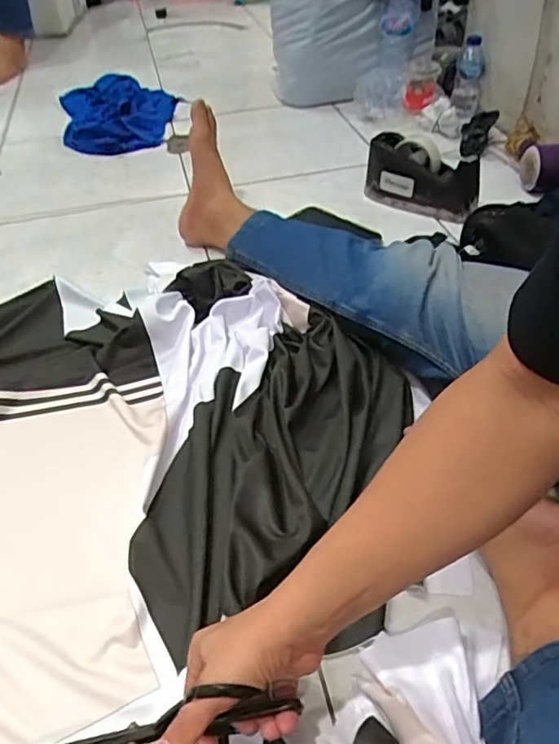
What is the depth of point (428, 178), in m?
0.97
